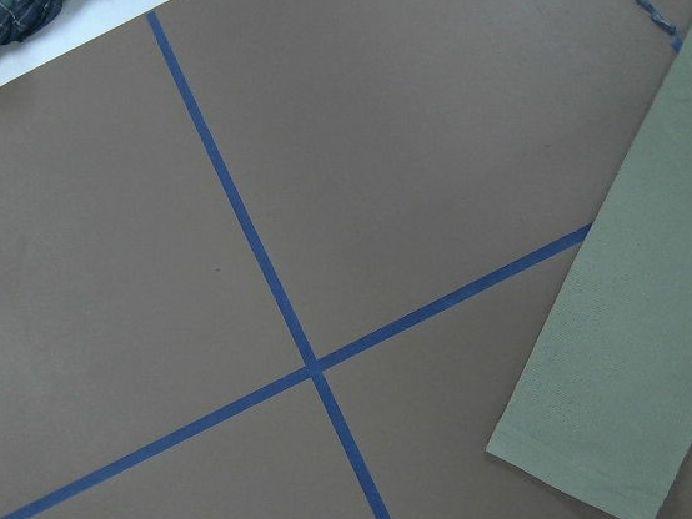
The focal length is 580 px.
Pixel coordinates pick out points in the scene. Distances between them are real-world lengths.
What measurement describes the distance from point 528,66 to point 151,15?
36.5 cm

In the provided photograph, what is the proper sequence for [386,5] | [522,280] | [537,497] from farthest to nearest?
1. [386,5]
2. [522,280]
3. [537,497]

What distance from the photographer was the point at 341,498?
428 mm

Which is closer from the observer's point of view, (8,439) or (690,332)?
(690,332)

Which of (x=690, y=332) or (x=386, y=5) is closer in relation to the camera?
(x=690, y=332)

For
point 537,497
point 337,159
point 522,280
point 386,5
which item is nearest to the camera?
point 537,497

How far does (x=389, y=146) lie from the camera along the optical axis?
508mm

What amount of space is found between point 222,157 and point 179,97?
0.260 feet

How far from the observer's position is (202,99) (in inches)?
21.36

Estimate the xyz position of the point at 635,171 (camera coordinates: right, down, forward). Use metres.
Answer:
(0.235, -0.071, 0.479)

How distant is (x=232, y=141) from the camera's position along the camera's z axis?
0.53 m

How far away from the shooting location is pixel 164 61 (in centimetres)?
56.0

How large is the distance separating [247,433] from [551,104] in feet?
1.22

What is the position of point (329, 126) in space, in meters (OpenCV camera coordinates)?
(-0.015, -0.118, 0.520)

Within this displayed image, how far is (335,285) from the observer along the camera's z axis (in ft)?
1.57

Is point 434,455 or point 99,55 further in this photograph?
point 99,55

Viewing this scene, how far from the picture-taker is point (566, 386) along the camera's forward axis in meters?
0.44

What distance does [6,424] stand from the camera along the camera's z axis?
1.546ft

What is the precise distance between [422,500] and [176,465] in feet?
0.63

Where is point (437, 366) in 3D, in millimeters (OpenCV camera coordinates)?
(71, 83, 449)

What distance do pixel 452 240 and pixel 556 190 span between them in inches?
3.70

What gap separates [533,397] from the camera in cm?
43.6

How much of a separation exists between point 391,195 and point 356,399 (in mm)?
173
